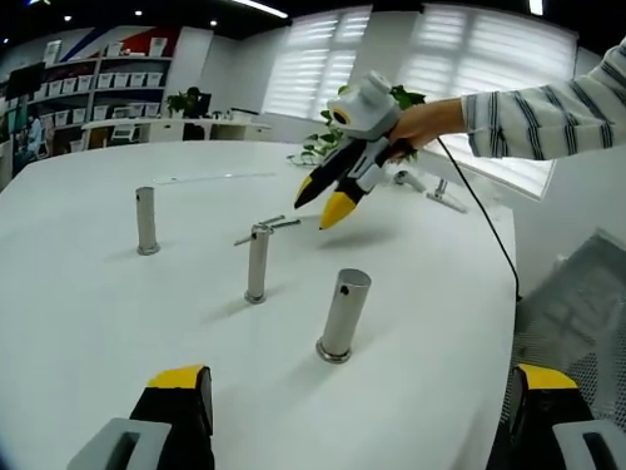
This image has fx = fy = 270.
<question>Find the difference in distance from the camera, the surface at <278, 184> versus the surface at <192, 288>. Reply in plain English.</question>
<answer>Around 13.9 in deeper.</answer>
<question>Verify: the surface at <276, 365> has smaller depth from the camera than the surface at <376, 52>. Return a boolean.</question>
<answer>True</answer>
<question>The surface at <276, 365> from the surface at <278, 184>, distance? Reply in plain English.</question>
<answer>Around 17.7 in.</answer>
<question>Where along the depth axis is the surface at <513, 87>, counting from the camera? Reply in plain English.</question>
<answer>Roughly 62.9 in.</answer>
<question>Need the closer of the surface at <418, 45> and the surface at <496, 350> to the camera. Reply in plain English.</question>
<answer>The surface at <496, 350> is nearer.</answer>
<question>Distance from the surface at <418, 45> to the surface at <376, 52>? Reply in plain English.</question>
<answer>Straight line: 20.8 in.</answer>
